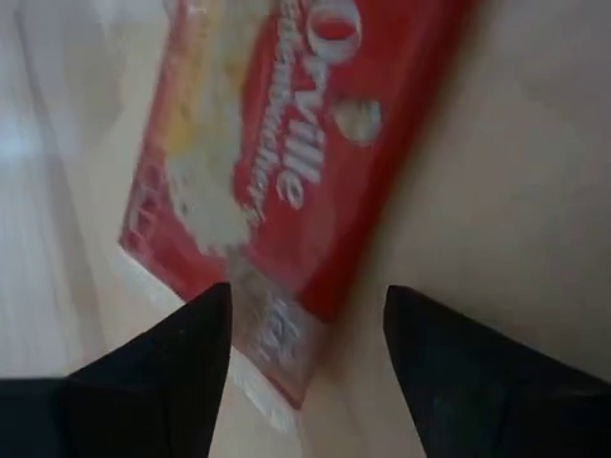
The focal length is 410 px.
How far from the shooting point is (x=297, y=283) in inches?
4.73

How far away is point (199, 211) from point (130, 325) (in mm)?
84

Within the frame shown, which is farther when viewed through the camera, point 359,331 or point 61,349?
point 61,349

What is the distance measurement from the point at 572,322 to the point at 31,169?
1.013ft

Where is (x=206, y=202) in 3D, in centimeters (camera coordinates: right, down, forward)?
(-3.4, -0.9, 14.1)

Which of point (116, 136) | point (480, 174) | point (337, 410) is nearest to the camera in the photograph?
point (480, 174)

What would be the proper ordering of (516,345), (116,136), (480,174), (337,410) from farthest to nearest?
(116,136)
(337,410)
(480,174)
(516,345)

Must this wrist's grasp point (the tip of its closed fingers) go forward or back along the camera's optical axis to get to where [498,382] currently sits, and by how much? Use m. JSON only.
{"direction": "back", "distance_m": 0.047}

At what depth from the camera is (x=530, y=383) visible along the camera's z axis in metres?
0.06

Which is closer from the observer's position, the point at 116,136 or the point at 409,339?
the point at 409,339

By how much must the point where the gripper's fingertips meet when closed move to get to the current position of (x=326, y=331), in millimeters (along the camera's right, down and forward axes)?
(3, 10, 13)

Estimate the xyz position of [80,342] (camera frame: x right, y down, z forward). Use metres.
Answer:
(-0.126, 0.064, 0.221)

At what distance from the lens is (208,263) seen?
143mm

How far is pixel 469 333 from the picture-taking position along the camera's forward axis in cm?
7.7

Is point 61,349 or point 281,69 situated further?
point 61,349

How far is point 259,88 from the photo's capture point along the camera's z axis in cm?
12.5

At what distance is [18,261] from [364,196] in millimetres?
284

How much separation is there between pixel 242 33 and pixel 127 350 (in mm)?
104

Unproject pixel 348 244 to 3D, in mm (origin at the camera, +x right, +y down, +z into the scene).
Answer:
(11, 4, 112)

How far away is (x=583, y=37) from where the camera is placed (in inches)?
3.56

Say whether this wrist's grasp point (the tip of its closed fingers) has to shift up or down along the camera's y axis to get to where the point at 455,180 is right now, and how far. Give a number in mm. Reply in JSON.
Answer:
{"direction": "up", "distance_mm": 32}

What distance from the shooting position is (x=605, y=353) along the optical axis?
87 millimetres

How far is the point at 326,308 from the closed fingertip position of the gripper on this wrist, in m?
0.01

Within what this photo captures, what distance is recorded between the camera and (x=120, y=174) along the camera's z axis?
19.9cm

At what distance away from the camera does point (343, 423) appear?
0.12 metres

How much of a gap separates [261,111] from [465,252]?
0.07 metres

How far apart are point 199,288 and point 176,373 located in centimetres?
8.7
